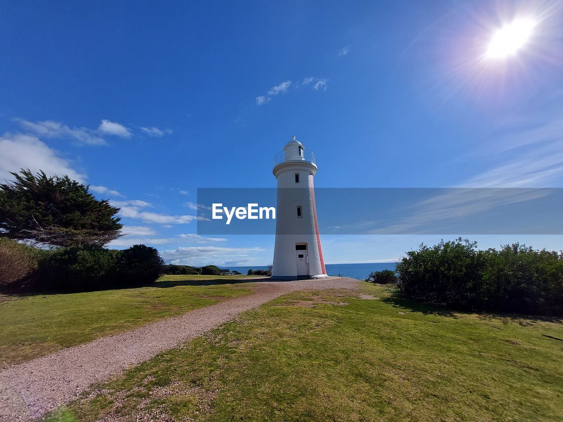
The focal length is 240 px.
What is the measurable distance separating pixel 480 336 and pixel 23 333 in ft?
35.3

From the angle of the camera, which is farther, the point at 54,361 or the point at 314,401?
the point at 54,361

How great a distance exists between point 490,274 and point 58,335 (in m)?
12.9

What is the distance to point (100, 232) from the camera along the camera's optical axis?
66.4 feet

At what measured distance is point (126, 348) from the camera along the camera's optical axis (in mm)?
4828

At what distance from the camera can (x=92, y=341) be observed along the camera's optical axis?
205 inches

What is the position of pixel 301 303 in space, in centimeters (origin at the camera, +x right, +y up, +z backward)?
(79, -361, -923)

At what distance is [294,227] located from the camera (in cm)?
1922

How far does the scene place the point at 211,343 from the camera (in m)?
5.11

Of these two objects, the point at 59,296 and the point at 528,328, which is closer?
the point at 528,328

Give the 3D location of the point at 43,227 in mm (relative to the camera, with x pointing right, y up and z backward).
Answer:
(-17942, -1278, -17969)

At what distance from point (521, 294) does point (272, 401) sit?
962 cm

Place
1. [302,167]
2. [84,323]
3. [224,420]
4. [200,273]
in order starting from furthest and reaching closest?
[200,273] → [302,167] → [84,323] → [224,420]

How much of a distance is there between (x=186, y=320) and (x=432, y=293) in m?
9.55

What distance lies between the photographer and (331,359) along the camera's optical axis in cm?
429

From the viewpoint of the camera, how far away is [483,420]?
2.89 meters

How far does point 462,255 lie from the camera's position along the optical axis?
30.6ft

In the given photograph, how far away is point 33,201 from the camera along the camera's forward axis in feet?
60.1

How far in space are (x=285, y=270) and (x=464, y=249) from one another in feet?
39.8

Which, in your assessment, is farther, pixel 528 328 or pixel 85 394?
pixel 528 328

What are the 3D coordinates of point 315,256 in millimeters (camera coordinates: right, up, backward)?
(2714, -3672, -19203)

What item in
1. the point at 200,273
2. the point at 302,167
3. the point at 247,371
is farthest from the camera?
the point at 200,273

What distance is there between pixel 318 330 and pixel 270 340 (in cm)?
134
